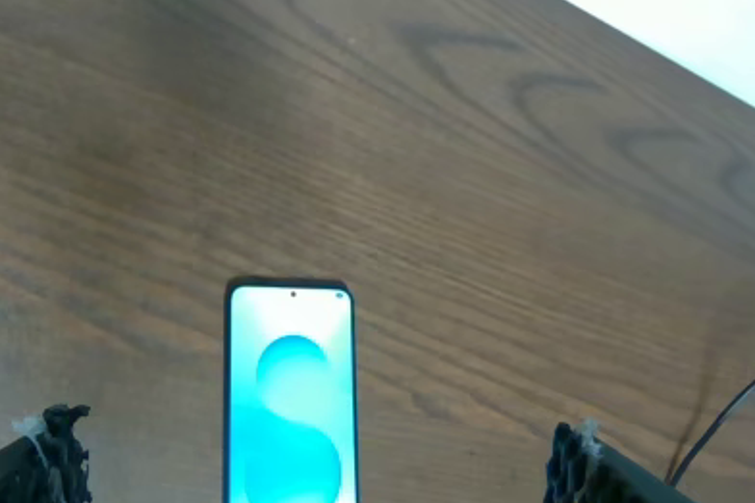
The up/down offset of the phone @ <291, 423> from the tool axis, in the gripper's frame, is 16.0 cm down.
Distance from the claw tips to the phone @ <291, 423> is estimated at 24.9 cm.
